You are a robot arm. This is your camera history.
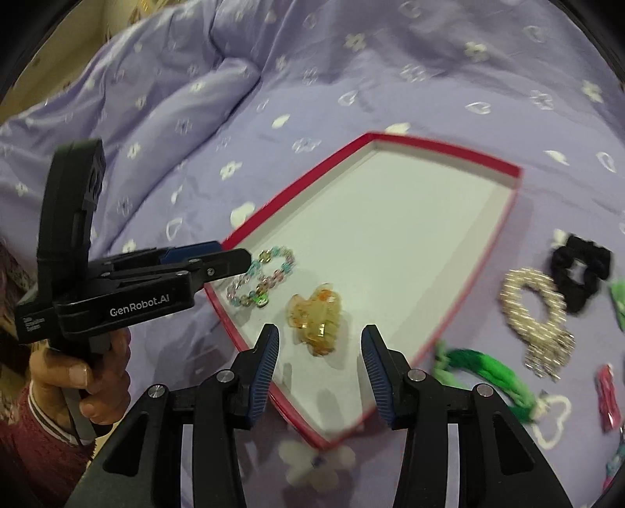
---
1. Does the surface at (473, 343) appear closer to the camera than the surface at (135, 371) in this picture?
Yes.
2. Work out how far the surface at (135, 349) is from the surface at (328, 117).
Just about 47.0 centimeters.
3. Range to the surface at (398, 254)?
Looks like 19.0 centimeters.
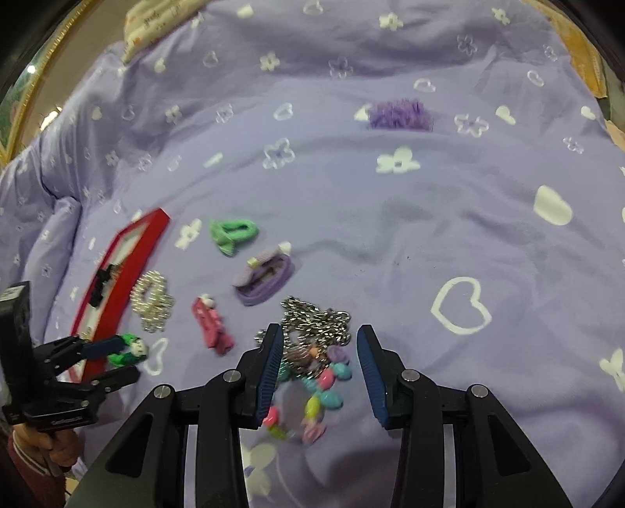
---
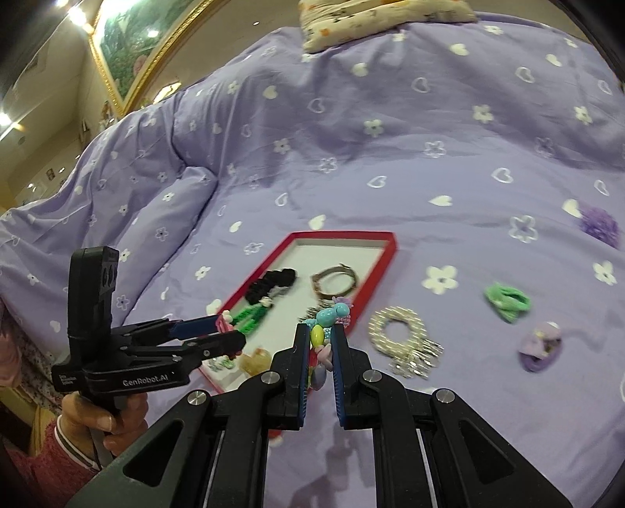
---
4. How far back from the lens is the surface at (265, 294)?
I'd estimate 36.1 centimeters.
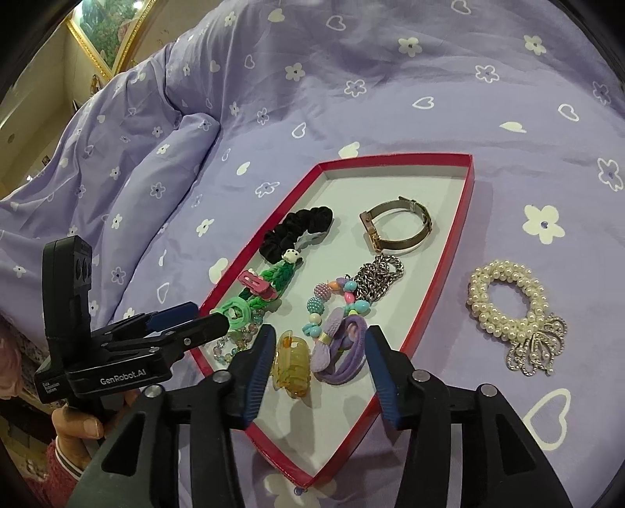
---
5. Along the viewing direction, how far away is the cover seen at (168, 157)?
I'd say 53.0 centimeters.
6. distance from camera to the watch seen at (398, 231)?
Estimated at 20.6 centimeters.
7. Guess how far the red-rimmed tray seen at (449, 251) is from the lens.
14.7 centimeters.
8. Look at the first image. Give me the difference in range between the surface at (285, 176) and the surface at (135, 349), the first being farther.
by 8.8 centimeters
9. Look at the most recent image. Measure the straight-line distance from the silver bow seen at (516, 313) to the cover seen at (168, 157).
~76.9 centimeters
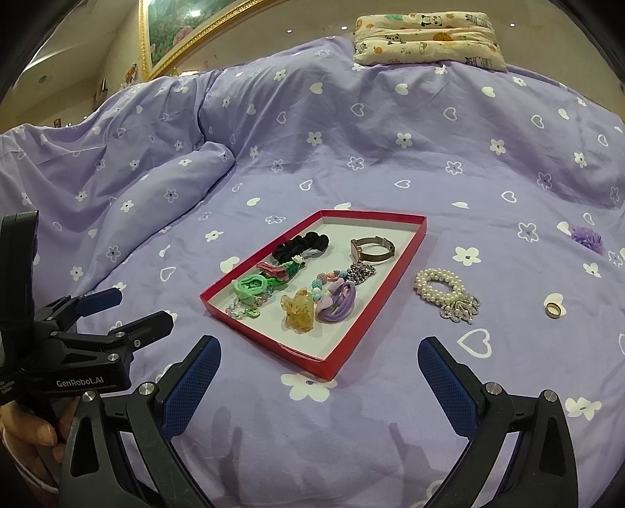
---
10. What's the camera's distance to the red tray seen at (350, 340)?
The camera is 19.6 centimeters from the red tray seen at (350, 340).
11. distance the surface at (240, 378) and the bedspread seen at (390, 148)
It comes to 57.6 centimeters.
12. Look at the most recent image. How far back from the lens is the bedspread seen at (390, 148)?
Close to 52.7 centimeters.
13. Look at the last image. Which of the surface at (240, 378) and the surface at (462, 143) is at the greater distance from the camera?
The surface at (462, 143) is further away.
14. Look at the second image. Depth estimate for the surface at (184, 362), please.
16.2 centimeters from the camera.
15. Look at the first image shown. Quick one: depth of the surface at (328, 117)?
It's about 37.0 centimeters away.
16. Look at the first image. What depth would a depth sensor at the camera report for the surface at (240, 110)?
Close to 53.7 centimeters.
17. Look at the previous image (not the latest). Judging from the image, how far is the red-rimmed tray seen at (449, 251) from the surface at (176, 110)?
About 94.8 centimeters, straight-line.
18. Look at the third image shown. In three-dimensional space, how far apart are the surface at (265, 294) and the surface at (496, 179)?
The distance is about 43.8 centimeters.
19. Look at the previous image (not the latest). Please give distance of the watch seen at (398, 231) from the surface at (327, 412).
Best guess: 16.0 centimeters.
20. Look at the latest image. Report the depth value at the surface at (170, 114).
Close to 69.6 centimeters.
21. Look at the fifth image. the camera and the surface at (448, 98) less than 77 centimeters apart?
Yes.
